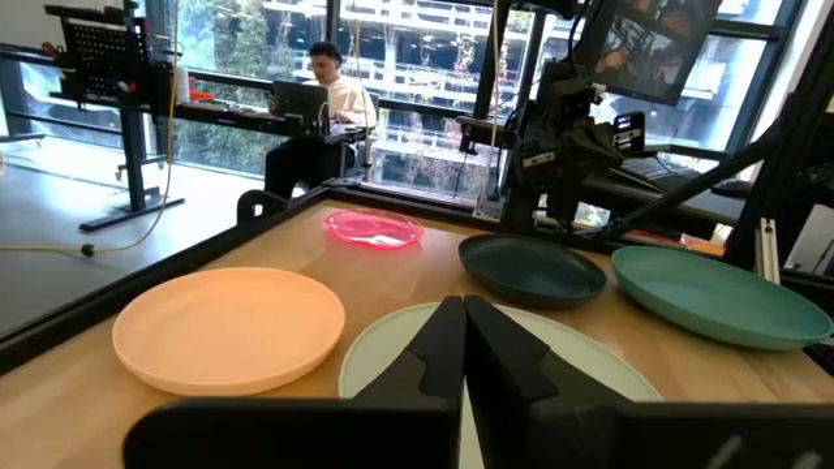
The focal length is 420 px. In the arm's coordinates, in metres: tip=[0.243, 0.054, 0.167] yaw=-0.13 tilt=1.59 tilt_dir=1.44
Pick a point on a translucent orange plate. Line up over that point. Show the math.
Translucent orange plate: pixel (227, 331)
Where the gripper would land: below the picture
Offset right in the picture ≈ -0.163 m
Offset up in the picture ≈ 0.241 m
Picture right, in the arm's axes = (cos(yaw), sin(yaw)) = (cos(-0.13), sin(-0.13)) = (0.992, -0.130)
Picture up, in the arm's axes = (-sin(yaw), cos(yaw)) = (0.130, 0.992)
Move = offset right × picture right + offset up × picture up = -0.163 × (0.992, -0.130) + 0.241 × (0.130, 0.992) = (-0.130, 0.260) m
Target = tip + move = (0.243, 0.054) + (-0.130, 0.260) = (0.113, 0.314) m
Length of the move = √((-0.130)² + 0.260²) = 0.291 m
Lined up before moving (within 0.02 m)? 0.291 ≥ 0.02, so no
